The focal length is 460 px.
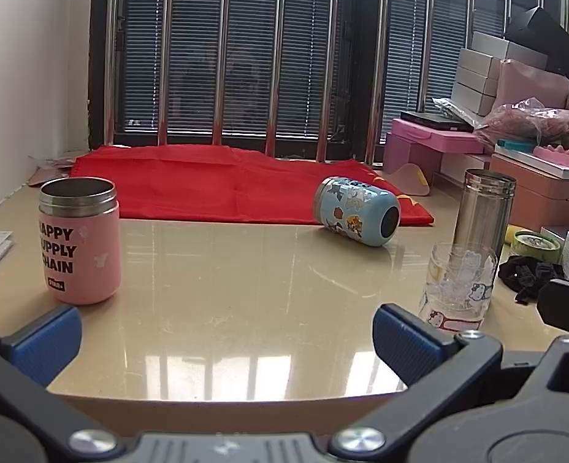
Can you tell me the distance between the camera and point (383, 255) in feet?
2.01

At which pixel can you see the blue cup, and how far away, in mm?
(356, 210), 618 mm

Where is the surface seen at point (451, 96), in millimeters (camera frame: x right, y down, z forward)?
(433, -333, 1082)

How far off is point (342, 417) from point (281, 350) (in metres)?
0.09

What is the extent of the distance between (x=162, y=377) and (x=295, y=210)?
45.0 centimetres

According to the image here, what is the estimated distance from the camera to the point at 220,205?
72.9cm

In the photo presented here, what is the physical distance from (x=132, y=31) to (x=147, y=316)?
0.83 meters

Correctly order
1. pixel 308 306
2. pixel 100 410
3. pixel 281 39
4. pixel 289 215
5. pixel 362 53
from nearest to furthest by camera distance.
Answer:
pixel 100 410 → pixel 308 306 → pixel 289 215 → pixel 281 39 → pixel 362 53

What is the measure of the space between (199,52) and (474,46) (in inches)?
27.20

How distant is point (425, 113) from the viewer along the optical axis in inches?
41.33

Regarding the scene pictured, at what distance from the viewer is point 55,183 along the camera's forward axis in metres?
0.41

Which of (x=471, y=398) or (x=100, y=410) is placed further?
(x=100, y=410)

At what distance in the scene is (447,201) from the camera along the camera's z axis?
2.976 feet

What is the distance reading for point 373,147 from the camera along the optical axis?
113.5cm

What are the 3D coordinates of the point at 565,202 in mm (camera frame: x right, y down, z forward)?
(456, -37, 638)

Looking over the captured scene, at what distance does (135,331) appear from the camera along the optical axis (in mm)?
391

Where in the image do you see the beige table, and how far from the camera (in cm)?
(230, 288), 49.0 cm

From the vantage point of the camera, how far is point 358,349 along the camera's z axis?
401 millimetres

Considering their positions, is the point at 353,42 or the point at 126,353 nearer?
the point at 126,353
